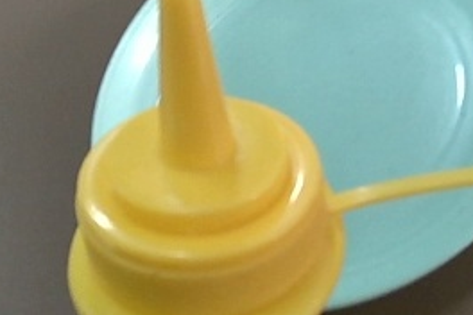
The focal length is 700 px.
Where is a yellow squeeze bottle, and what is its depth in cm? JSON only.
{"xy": [205, 263], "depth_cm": 9.7}
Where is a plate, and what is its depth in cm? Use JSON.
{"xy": [387, 15], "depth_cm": 30.2}
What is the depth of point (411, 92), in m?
0.28
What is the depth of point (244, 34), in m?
0.33
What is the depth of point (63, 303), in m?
0.29
